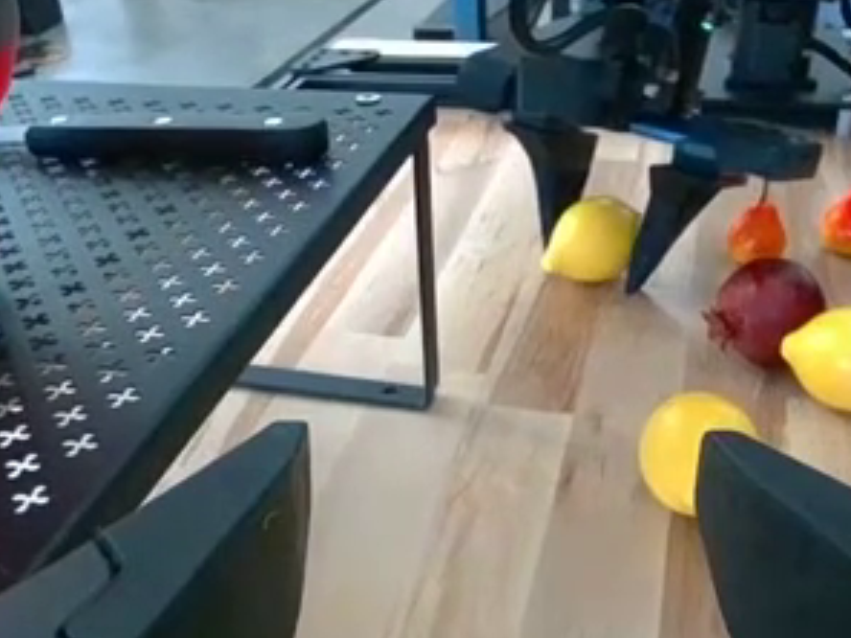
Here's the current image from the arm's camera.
1. If I pad the canvas so the perforated rack @ (225, 231) ends up centred, which side needs the extra padding, left or right? Format: JSON
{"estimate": "left"}
2. Would someone who claims the lemon lies right of the image centre be mistaken? Format: JSON
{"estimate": "no"}
